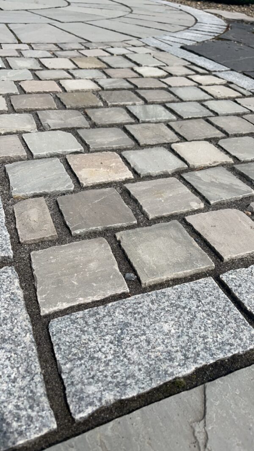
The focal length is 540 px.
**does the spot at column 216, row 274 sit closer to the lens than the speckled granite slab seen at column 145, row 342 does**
No.

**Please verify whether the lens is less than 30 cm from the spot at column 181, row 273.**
No.

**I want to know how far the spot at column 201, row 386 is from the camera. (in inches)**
20.3

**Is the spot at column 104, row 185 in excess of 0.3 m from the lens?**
Yes.

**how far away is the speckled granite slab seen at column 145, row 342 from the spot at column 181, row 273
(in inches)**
4.3

